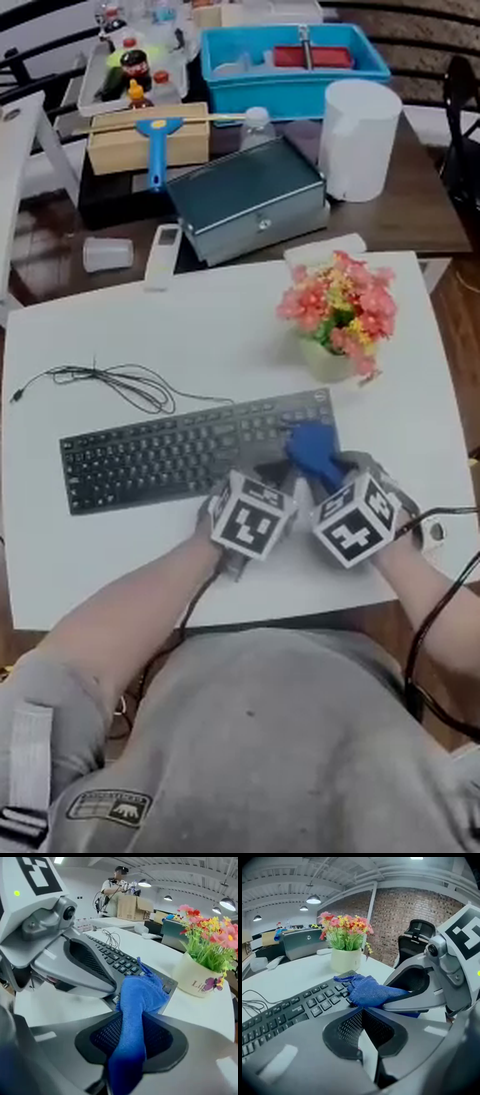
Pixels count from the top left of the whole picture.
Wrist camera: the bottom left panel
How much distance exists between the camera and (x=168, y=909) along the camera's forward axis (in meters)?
3.17

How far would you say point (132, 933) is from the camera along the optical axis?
18.30 inches

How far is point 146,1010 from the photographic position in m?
0.11

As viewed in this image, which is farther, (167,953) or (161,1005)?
(167,953)

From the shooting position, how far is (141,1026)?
0.09 metres

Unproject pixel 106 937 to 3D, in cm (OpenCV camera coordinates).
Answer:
(-7.2, -20.3, 40.1)

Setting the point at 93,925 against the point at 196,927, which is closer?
the point at 196,927

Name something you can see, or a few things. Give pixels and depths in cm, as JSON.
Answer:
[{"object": "keys", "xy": [117, 962], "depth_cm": 19.9}, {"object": "cloth", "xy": [136, 998], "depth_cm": 10.5}]

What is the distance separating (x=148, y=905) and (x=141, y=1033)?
4.211 ft

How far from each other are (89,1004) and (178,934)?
0.43m

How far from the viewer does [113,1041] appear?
7.6cm

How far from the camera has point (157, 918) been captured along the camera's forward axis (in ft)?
1.61

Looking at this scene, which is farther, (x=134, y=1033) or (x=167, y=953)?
(x=167, y=953)

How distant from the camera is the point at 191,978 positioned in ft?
0.44

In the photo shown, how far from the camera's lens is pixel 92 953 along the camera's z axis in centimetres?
11.3

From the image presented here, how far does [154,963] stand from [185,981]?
0.11 meters

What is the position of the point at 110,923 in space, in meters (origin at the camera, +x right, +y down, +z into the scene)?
(-0.094, -0.484, 0.687)

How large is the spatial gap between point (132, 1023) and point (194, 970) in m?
0.16
